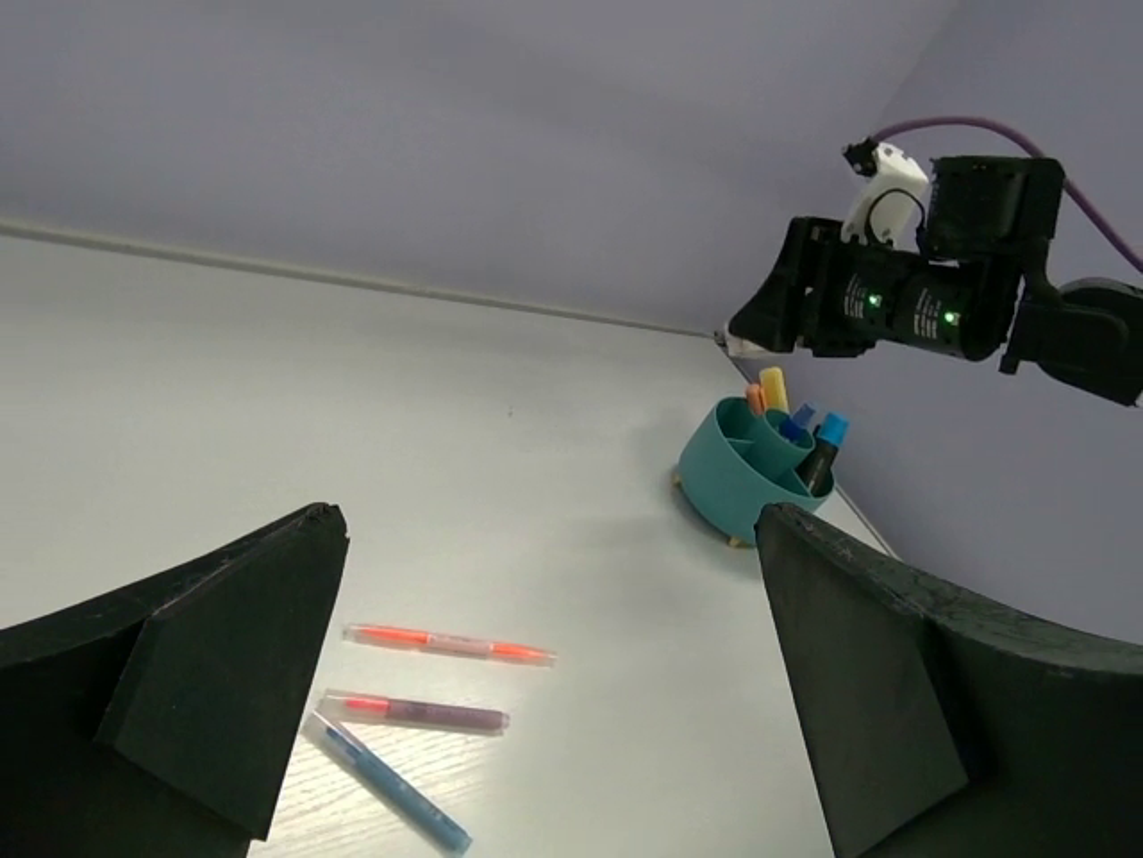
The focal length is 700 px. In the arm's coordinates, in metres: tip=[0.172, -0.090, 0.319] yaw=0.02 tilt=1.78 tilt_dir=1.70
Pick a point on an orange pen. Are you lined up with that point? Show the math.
Orange pen: at (450, 642)
Going straight down, the gripper lands: below the picture
Error right in the picture ~ 0.057 m
Error up in the picture ~ 0.192 m
Picture right, in the arm's axes = (cos(yaw), sin(yaw)) = (cos(0.02), sin(0.02)) = (1.000, 0.020)
Picture up, in the arm's axes = (-sin(yaw), cos(yaw)) = (-0.020, 1.000)
Move = error right * picture right + error up * picture up = 0.057 * (1.000, 0.020) + 0.192 * (-0.020, 1.000) = (0.053, 0.193) m
Target = tip + move = (0.172, -0.090) + (0.053, 0.193) = (0.225, 0.103) m
Length of the move = sqrt(0.053**2 + 0.193**2) = 0.200 m
Lined up (within 0.02 m)? 0.200 >= 0.02, so no
